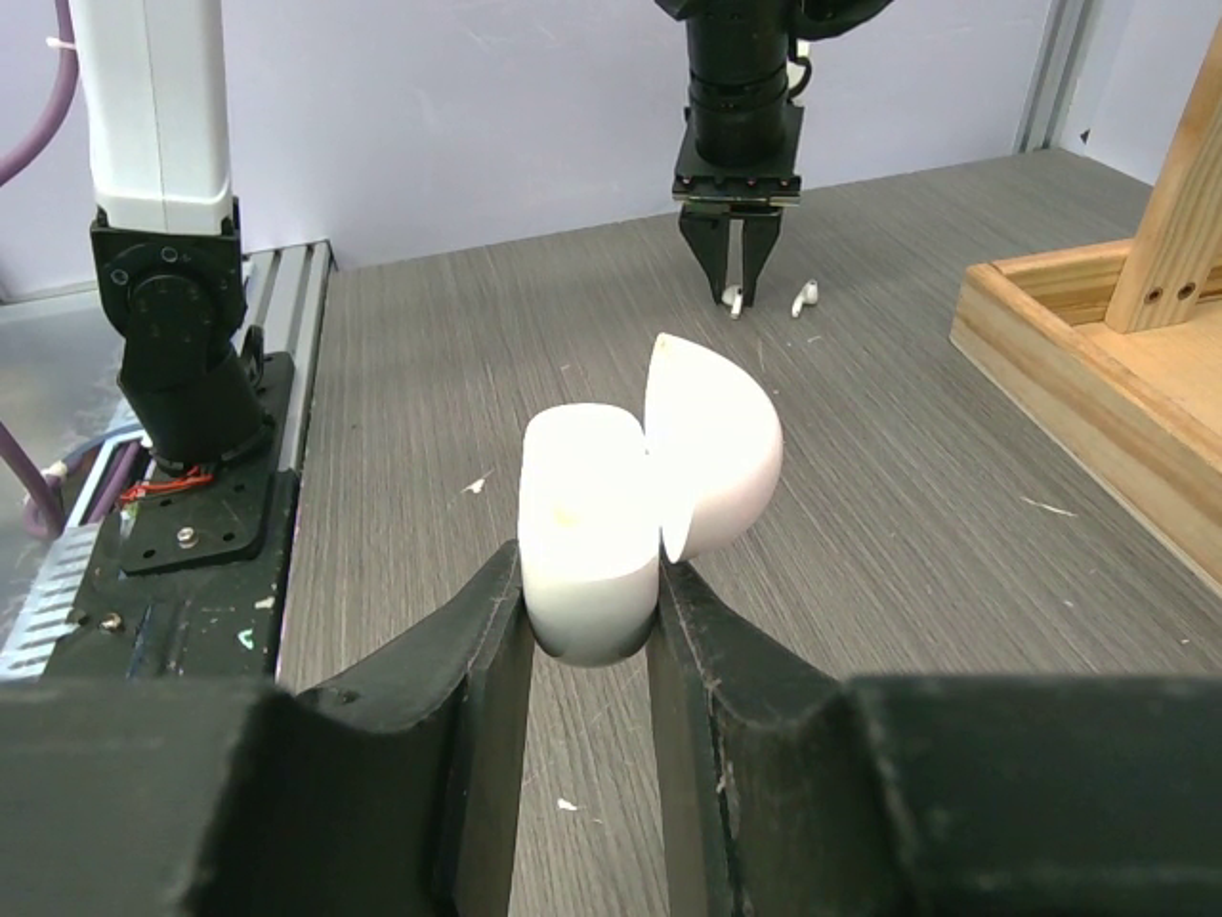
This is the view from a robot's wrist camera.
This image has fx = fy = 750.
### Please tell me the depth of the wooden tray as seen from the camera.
About 33.7 cm

